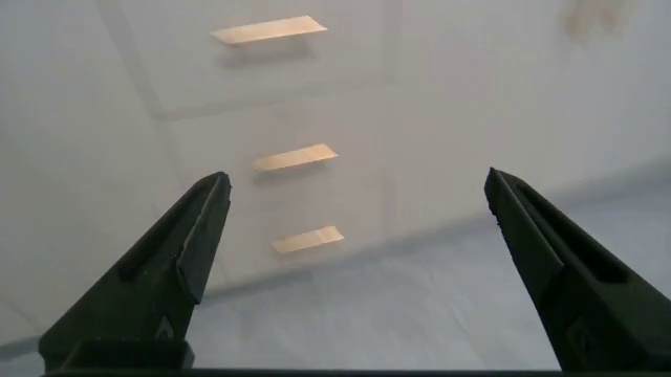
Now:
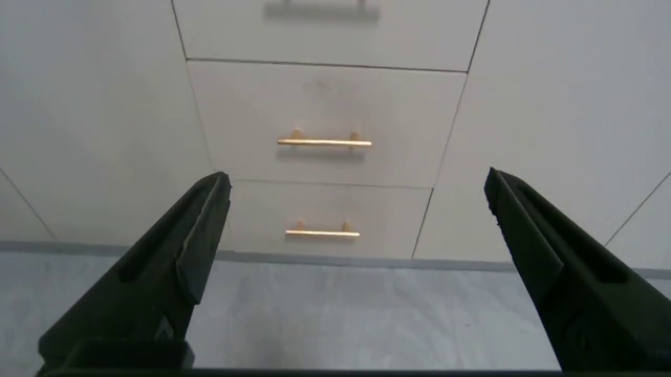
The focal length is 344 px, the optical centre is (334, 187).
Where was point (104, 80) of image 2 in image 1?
[89, 151]
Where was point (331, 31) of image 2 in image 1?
[284, 71]
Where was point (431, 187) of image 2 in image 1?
[387, 179]
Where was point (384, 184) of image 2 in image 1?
[349, 186]
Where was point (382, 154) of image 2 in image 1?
[344, 163]
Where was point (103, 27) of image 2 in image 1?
[86, 105]
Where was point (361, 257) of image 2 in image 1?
[343, 258]
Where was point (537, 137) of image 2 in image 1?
[455, 119]
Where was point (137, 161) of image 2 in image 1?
[126, 221]
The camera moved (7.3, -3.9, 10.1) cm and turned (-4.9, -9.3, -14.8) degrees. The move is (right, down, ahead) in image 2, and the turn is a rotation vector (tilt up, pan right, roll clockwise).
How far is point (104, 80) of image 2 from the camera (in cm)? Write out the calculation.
Same point in image 1: (89, 151)
Lens distortion: small
Corrected for the turn = (89, 151) rotated by (4.9, 9.3, 14.8) degrees = (180, 75)
Parallax in x = 180 - 104 = 76 px
Pixels from centre = 180 - 334 = -154 px
Depth = (focal length * move right - pixels from centre * move ahead) / parallax = (344 * 7.3 - (-154) * 10.1) / 76 = (2511.2 - (-1555.4)) / 76 = 4066.6 / 76 = 53.5 cm
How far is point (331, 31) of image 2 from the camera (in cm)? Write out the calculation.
Same point in image 1: (284, 71)
Lens distortion: small
Corrected for the turn = (284, 71) rotated by (4.9, 9.3, 14.8) degrees = (375, 36)
Parallax in x = 375 - 331 = 44 px
Pixels from centre = 375 - 334 = 41 px
Depth = (focal length * move right - pixels from centre * move ahead) / parallax = (344 * 7.3 - 41 * 10.1) / 44 = (2511.2 - 414.1) / 44 = 2097.1 / 44 = 47.7 cm
